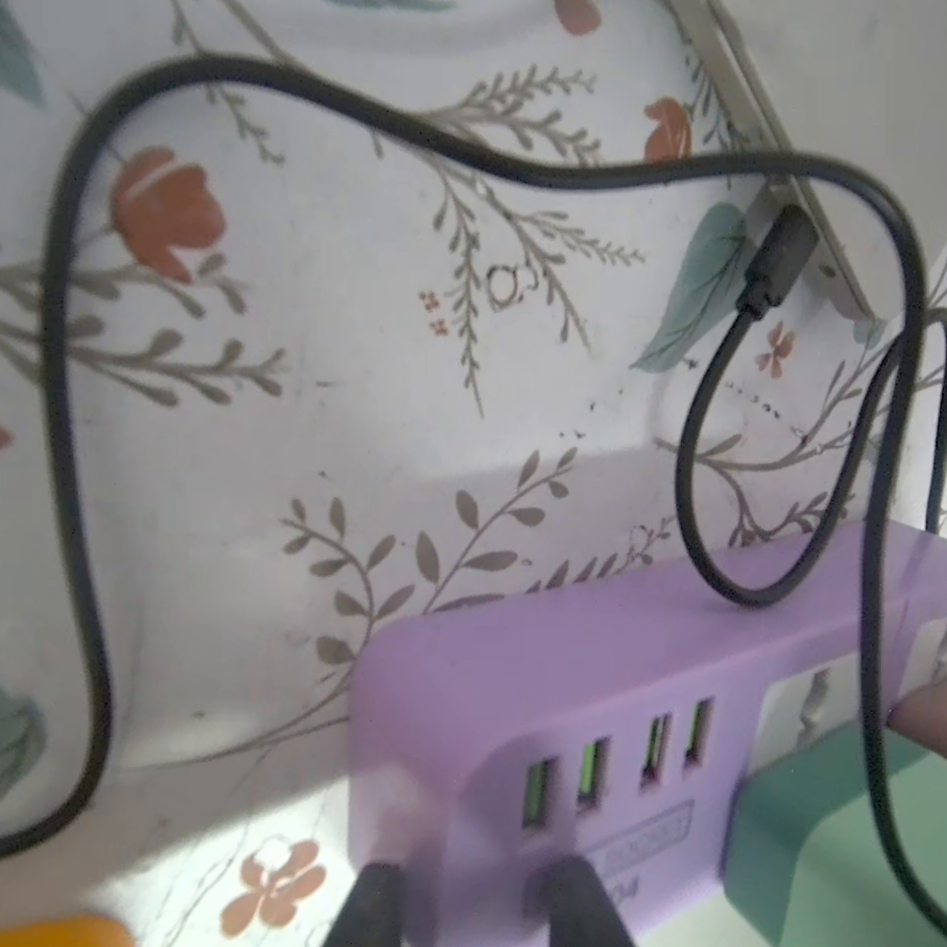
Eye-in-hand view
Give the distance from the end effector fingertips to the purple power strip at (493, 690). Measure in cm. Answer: 2.9
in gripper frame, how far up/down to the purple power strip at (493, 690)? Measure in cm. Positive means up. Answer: 2.8
